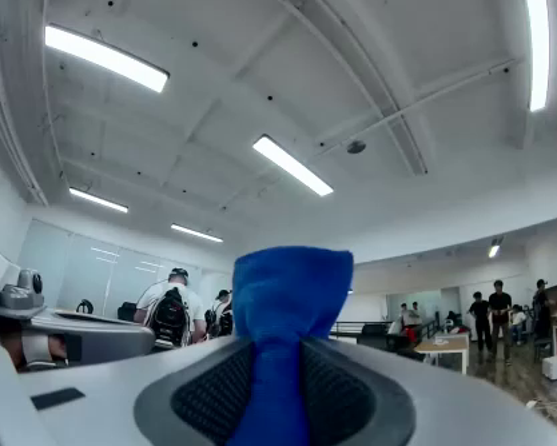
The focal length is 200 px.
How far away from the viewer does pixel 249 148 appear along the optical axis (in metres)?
3.291

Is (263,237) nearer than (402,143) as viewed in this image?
No

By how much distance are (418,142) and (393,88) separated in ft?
3.191

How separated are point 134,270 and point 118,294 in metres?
0.692

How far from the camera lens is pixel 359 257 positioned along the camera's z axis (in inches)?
130.52

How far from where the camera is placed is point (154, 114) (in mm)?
2642

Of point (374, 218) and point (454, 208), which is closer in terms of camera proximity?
point (454, 208)

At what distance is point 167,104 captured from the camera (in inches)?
99.04

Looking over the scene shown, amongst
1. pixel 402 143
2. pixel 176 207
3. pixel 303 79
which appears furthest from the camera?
pixel 176 207

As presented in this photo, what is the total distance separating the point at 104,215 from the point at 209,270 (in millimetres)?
3085

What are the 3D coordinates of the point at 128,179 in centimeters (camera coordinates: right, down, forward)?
(-327.3, -99.2, 382.3)

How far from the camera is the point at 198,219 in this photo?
5.492 metres

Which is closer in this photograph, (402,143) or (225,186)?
(402,143)

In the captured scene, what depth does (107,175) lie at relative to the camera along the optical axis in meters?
3.576

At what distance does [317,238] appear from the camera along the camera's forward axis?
412.6 centimetres

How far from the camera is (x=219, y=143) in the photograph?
3220mm

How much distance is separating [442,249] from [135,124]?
5.184m

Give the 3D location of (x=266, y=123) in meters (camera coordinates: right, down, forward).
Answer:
(-0.175, -1.450, 2.789)

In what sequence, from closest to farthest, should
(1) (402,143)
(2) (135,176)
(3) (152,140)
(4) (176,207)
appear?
(1) (402,143)
(3) (152,140)
(2) (135,176)
(4) (176,207)

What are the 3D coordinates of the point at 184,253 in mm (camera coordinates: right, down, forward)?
(-2496, 782, 5059)

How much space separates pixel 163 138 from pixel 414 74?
3734 mm

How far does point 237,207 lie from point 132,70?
3870 mm

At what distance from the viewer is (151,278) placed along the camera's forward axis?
4.398m
